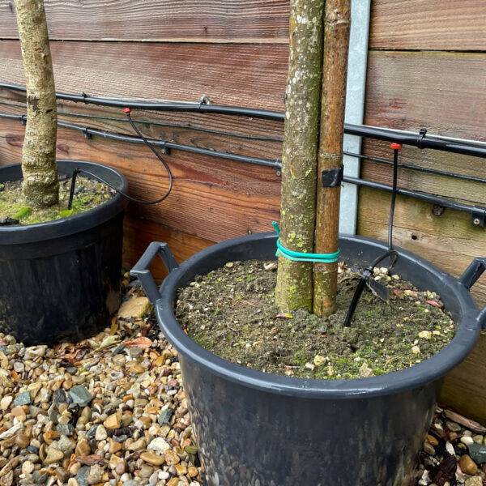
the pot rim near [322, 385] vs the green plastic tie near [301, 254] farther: The green plastic tie.
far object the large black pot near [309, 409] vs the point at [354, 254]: The point at [354, 254].
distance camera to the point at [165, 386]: 1.88m.
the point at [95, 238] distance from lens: 1.95m.
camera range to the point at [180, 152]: 2.11m.
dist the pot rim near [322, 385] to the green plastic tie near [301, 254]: 0.28m.
